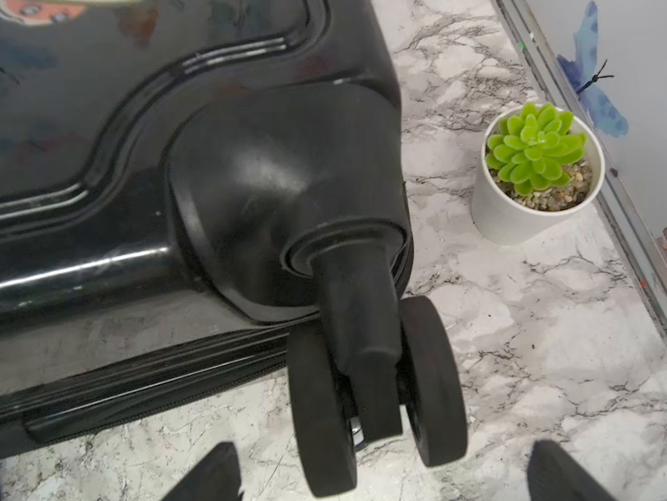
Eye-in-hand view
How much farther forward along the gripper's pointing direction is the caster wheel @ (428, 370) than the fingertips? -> 1.8 cm
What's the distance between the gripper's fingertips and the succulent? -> 22.1 cm
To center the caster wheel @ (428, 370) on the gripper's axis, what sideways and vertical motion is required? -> right: 1.5 cm; up: 1.4 cm
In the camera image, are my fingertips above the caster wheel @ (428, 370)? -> no
